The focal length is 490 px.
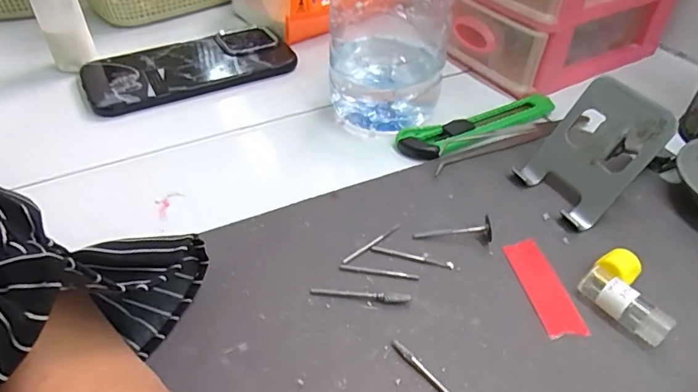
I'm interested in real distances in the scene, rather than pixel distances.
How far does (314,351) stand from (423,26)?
0.689 ft

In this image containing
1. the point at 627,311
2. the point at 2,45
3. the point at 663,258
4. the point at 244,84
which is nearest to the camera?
the point at 627,311

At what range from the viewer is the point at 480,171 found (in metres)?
0.335

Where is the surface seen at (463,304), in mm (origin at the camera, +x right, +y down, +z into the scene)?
(59, 56, 254)

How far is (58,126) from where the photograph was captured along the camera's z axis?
373 millimetres

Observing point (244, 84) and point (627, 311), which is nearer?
point (627, 311)

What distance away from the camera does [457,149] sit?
13.71 inches

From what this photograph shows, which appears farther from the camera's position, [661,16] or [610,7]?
[661,16]

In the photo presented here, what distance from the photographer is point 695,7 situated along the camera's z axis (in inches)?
17.42

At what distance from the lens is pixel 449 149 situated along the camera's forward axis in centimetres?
34.7

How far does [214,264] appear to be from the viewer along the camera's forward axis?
0.268 meters

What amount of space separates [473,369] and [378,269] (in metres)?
0.071

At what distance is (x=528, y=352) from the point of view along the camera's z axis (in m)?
0.235

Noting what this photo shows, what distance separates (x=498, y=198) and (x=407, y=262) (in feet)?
0.272

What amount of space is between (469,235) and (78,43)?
35.0cm

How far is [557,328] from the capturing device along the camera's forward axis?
24.4cm

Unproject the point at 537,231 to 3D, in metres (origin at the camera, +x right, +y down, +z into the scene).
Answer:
(0.112, 0.021, 0.293)

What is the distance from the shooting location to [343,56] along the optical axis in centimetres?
36.8

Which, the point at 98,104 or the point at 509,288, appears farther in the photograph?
the point at 98,104

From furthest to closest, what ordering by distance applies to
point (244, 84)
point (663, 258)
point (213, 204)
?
1. point (244, 84)
2. point (213, 204)
3. point (663, 258)

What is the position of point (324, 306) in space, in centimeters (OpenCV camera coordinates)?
(-1.2, 5.6, 25.2)

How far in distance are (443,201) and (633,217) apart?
0.115m

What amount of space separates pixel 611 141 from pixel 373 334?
0.599ft
